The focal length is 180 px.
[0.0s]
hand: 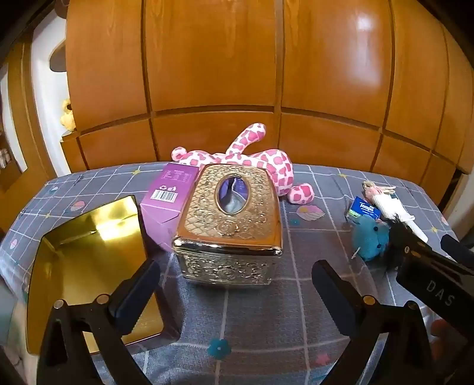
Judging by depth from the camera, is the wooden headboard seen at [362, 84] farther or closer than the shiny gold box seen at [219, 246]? farther
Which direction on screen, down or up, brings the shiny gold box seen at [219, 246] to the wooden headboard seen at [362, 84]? up
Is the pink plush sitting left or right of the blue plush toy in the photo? left
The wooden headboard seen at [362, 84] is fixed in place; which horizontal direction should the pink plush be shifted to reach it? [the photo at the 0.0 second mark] right
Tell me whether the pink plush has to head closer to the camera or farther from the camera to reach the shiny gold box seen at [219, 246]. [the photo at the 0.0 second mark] closer
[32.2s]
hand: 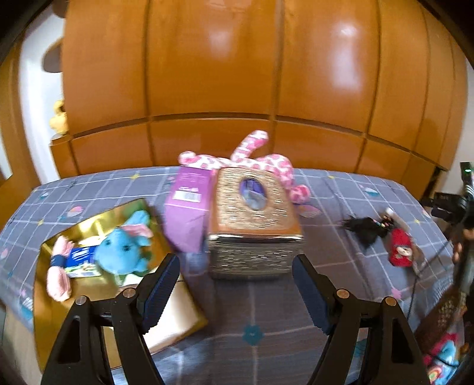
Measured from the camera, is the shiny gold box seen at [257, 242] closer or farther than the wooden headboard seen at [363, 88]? closer
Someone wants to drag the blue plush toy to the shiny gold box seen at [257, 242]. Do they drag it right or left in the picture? right
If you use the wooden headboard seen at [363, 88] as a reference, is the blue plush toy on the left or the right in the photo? left
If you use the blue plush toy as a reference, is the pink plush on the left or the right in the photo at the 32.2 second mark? right
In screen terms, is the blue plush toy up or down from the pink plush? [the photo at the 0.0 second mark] down
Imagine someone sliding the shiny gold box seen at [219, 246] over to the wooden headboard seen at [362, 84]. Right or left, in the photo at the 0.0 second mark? right
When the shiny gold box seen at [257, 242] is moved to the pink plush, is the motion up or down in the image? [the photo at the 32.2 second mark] up
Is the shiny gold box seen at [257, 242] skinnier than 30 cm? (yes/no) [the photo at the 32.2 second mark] yes
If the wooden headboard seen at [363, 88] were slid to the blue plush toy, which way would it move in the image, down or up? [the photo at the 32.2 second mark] down
